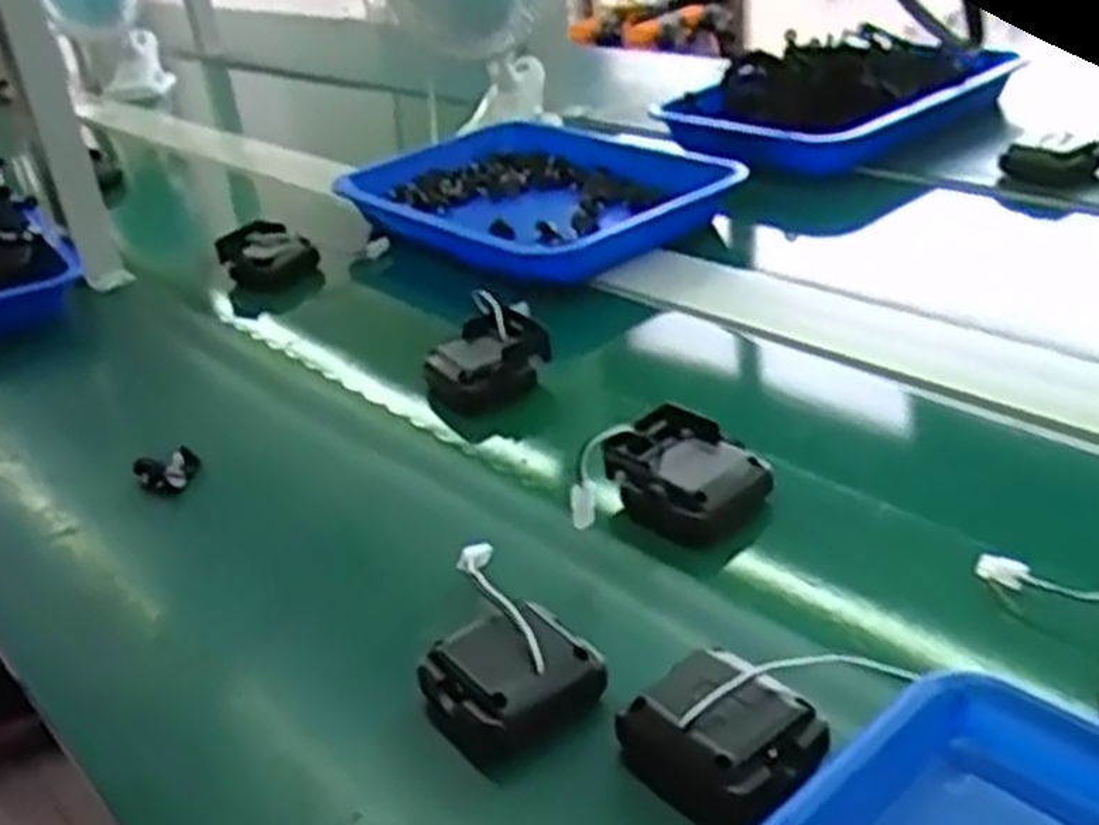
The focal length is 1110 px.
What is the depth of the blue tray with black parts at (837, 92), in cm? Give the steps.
Edges: (653, 113), (1024, 61)
True size: about 39.8 cm
Size in pixels = sqrt((1024 - 653)^2 + (113 - 61)^2) = 375 px
Depth = focal length * true size / size in pixels = 1110 * 39.8 / 375 = 117.8 cm
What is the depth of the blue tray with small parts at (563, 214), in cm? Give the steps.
Edges: (334, 191), (747, 170)
True size: about 40.4 cm
Size in pixels = sqrt((747 - 334)^2 + (191 - 170)^2) = 414 px
Depth = focal length * true size / size in pixels = 1110 * 40.4 / 414 = 108.3 cm
